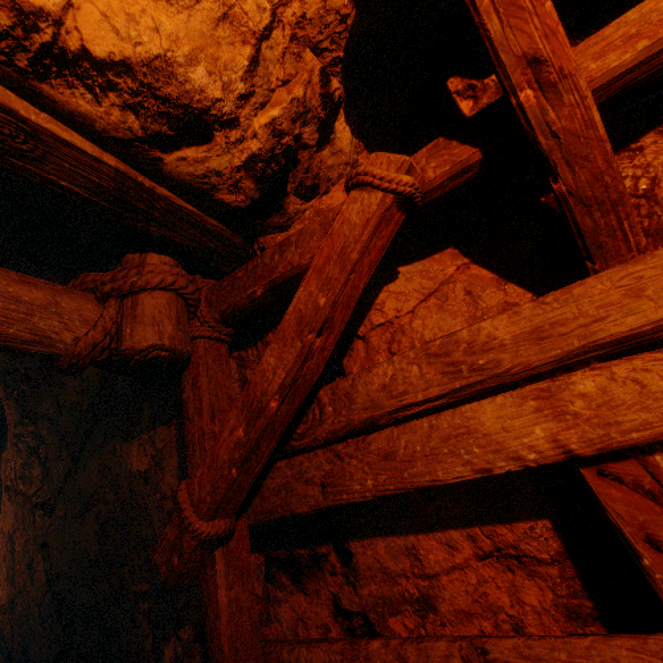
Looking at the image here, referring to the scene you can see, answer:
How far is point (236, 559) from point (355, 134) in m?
2.02

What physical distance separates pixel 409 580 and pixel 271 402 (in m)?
1.04

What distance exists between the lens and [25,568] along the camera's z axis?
341 cm

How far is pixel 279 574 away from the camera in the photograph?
214 cm

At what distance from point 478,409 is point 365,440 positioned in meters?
0.46

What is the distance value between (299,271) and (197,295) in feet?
1.95

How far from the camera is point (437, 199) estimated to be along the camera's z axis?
1728mm

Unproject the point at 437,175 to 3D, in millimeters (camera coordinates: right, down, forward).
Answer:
(387, -583, 1637)

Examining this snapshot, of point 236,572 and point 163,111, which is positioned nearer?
point 163,111

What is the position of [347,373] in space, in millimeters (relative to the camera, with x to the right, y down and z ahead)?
(70, 214, 2135)

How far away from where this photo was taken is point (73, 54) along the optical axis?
1.29 meters

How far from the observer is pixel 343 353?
7.10ft

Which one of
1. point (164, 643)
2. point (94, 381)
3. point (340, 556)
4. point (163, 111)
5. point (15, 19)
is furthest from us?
point (94, 381)

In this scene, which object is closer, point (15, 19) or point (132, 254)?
point (15, 19)

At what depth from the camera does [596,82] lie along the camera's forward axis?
4.63ft

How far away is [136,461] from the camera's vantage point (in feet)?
9.06

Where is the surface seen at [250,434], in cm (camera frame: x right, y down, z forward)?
(-32, 40, 163)

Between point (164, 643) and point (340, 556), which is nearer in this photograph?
point (340, 556)

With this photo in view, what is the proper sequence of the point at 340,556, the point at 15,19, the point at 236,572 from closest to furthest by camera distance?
the point at 15,19
the point at 236,572
the point at 340,556

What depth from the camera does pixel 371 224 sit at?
1.56 meters

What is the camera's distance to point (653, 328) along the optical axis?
1.33m

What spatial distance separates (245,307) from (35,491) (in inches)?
122

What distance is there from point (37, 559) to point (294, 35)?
4244 mm
